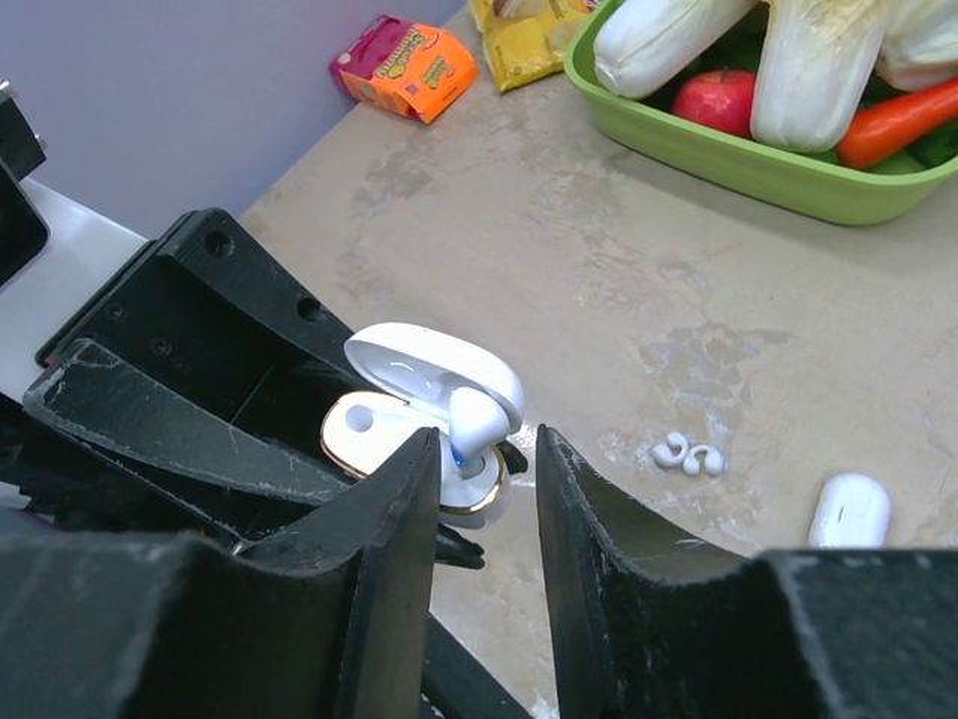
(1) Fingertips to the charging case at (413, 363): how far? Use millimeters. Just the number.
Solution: 27
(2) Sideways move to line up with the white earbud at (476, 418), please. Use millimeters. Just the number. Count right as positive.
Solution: -2
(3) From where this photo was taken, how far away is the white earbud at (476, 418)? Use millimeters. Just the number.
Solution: 146
